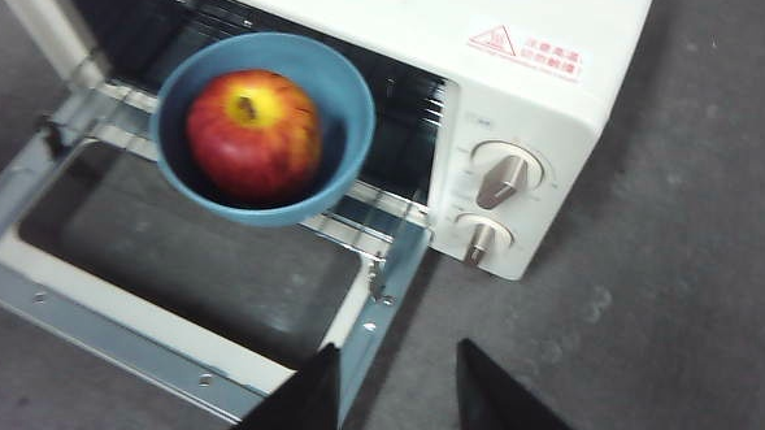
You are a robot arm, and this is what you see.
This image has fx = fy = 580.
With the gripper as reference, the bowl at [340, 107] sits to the left.
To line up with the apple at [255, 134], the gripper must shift left.
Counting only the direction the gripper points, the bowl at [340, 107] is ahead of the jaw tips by 10.0 in.
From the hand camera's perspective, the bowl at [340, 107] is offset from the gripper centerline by 0.3 in up.
